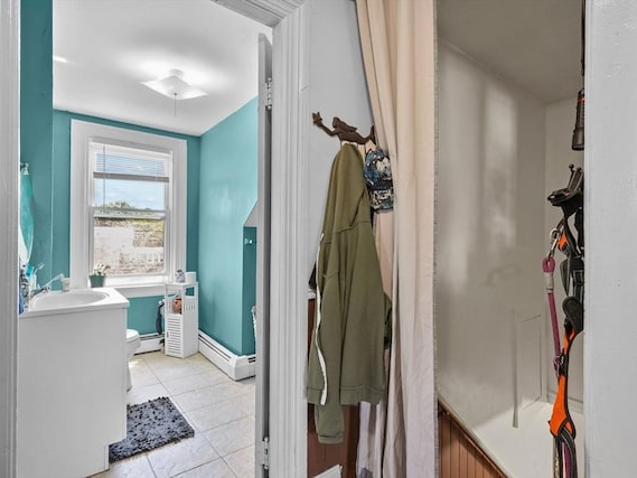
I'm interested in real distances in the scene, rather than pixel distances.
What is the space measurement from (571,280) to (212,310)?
138 inches

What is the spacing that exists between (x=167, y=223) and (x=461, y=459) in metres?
3.92

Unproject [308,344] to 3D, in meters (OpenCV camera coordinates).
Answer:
(-0.04, 0.40, 1.31)

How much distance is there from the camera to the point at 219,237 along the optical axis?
3791 millimetres

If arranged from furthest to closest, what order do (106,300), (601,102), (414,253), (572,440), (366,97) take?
(106,300) → (366,97) → (414,253) → (572,440) → (601,102)

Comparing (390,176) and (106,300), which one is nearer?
(390,176)

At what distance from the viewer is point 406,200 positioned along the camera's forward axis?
4.03 ft

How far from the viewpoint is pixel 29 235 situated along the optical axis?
6.96 feet

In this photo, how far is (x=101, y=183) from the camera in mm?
3887

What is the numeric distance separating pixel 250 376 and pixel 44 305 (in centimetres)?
178

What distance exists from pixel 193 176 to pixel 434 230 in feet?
12.5

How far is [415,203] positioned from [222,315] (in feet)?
9.52

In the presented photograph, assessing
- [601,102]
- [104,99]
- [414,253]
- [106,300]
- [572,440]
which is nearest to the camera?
[601,102]

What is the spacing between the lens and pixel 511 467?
1.42 metres

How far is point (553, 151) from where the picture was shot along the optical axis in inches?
81.9

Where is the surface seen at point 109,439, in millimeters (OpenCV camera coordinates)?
(-1204, 1155, 1995)

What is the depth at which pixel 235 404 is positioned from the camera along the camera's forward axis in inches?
108

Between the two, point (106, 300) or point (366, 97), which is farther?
point (106, 300)

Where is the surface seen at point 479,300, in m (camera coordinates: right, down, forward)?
(0.78, 0.30, 1.64)

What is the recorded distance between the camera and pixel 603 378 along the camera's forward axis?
67 centimetres

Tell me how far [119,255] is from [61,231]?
1.98 ft

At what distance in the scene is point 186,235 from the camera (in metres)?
4.32

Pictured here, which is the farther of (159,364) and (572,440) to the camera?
(159,364)
